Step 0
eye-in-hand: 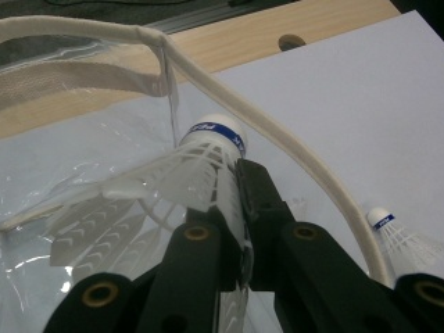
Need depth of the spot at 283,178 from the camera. 38.0 cm
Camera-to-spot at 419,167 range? 42.8 cm
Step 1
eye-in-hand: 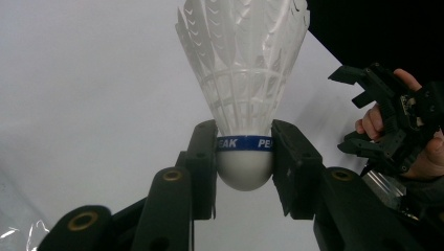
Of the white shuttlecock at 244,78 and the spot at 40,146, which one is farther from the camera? the spot at 40,146
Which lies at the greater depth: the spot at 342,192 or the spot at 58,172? the spot at 58,172
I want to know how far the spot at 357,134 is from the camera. 33.9 cm
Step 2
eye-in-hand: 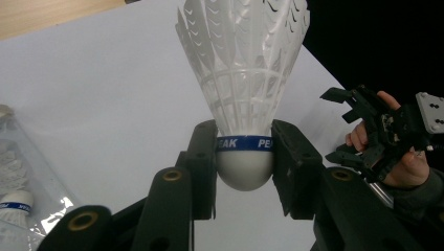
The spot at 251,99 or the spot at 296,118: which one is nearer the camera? the spot at 251,99
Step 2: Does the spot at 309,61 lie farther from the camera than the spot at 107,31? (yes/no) yes
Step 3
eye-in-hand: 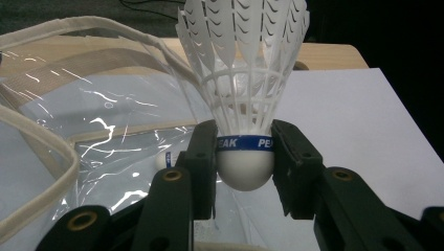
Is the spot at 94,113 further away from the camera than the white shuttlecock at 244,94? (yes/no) yes
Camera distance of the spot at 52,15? 111.2 cm
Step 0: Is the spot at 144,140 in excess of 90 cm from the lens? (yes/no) no
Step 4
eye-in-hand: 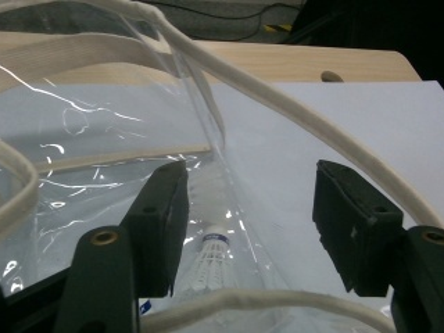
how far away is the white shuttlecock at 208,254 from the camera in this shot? 25.9 cm
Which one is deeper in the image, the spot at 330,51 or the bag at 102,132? the spot at 330,51
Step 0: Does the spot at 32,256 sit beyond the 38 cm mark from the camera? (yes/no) no
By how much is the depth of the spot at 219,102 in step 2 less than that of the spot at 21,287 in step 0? 18.8 cm
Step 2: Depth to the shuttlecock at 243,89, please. 8.7 cm
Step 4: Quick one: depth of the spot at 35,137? 29.0 cm
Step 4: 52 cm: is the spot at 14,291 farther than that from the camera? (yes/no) no
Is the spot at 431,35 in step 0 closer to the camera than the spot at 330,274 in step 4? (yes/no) no
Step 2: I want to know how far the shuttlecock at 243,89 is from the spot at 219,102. 1.1 cm
